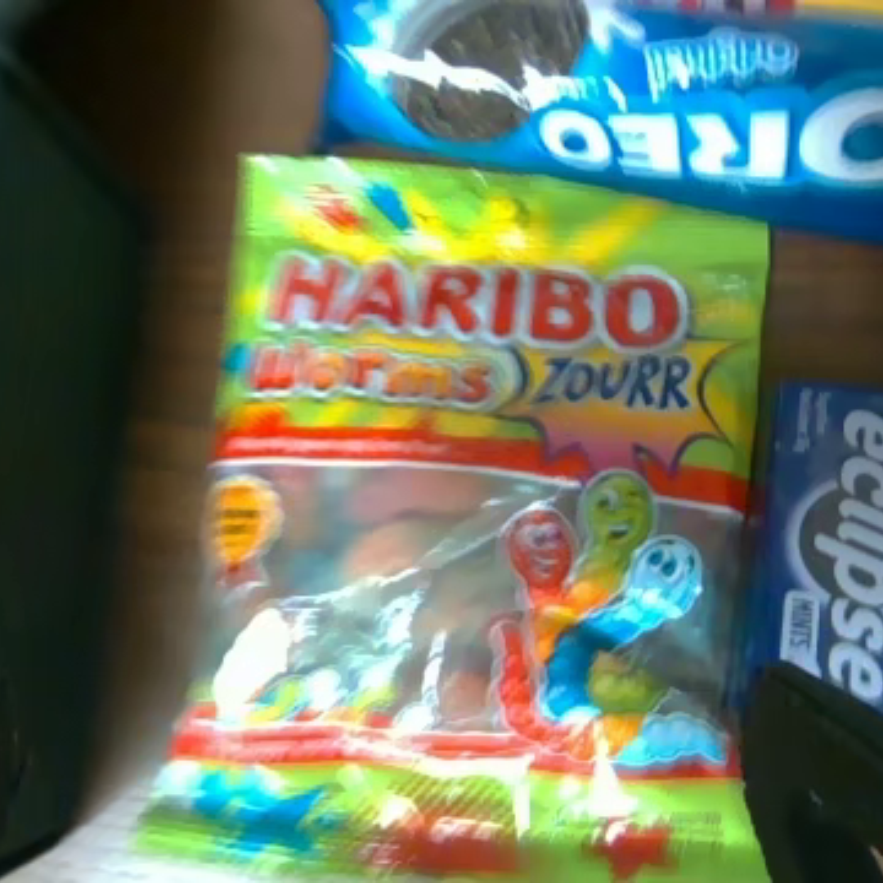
(1) Tell me whether the blue packet near 871,131 is left or right of the end effector.
Solution: right
(2) How far forward is the blue packet near 871,131, measured from the fingertips along where the gripper points? (in inches) Just the number.
Solution: 4.5
(3) Up-down offset from the TCP line to the blue packet near 871,131, per the wrist camera? (in inches) Just the number. Positive means up.
Solution: 2.4
